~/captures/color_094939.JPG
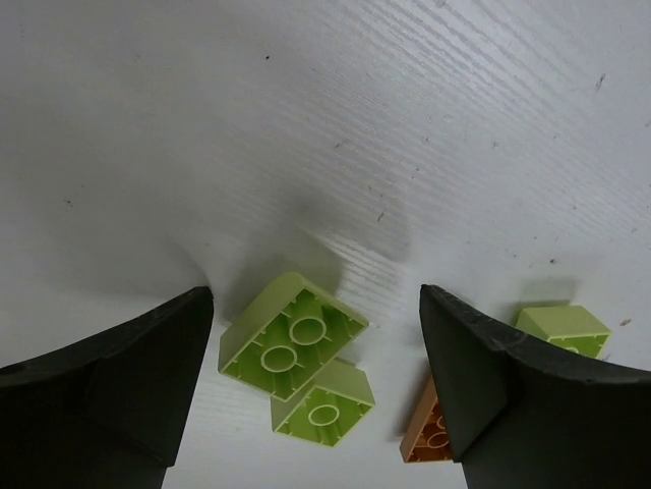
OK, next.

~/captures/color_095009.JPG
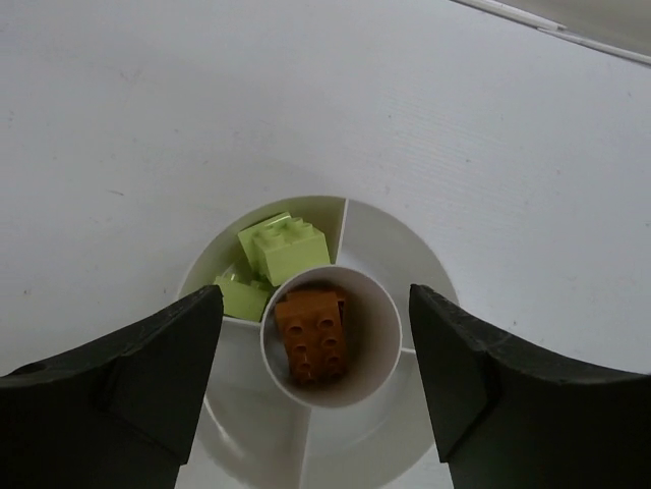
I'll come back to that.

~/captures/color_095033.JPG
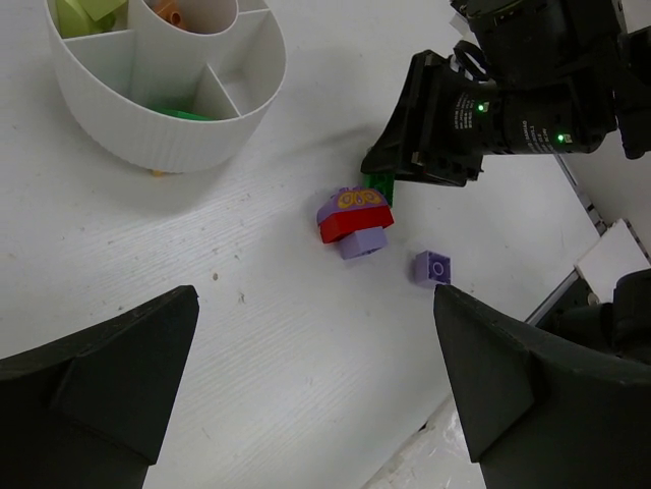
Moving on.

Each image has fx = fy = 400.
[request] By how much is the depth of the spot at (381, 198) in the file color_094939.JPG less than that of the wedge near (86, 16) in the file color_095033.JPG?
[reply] 113mm
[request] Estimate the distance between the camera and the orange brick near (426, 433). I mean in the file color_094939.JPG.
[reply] 205mm
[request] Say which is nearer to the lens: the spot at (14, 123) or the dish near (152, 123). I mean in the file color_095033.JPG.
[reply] The dish near (152, 123)
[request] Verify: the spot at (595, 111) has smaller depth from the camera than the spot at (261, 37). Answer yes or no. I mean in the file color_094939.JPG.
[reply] No
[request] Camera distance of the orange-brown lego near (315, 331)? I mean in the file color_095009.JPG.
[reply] 205mm
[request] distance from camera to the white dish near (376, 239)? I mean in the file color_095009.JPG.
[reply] 230mm
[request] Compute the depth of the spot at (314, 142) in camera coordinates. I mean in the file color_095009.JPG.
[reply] 323mm
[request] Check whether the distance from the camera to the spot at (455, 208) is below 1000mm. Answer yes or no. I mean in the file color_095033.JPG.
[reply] Yes
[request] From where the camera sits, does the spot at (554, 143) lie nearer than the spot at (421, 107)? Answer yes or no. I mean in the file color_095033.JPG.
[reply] Yes
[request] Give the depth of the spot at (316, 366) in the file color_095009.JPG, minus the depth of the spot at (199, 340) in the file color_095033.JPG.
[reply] -75mm
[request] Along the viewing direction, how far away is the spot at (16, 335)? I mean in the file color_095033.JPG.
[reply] 245mm
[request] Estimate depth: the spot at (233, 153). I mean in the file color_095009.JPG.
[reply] 310mm
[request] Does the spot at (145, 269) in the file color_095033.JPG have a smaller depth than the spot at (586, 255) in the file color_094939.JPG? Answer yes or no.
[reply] No
